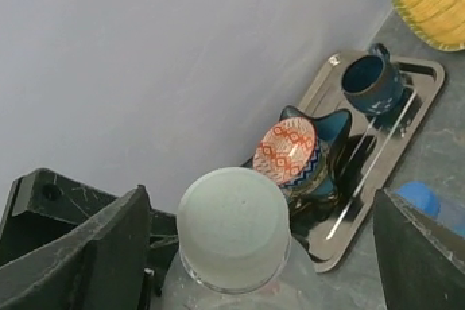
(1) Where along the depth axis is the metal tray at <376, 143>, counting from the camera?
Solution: 0.767 meters
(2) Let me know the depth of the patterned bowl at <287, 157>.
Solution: 0.789 meters
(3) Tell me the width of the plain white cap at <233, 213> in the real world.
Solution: 0.031 meters
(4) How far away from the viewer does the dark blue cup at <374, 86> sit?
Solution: 0.746 meters
